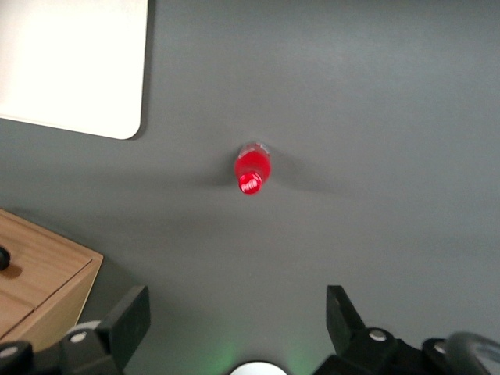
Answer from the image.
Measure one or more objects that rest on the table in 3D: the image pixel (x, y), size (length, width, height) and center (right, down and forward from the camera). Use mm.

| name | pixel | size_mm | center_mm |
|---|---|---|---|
| red bottle | [252, 168] | [49, 45, 153] | [6, -38, 445] |

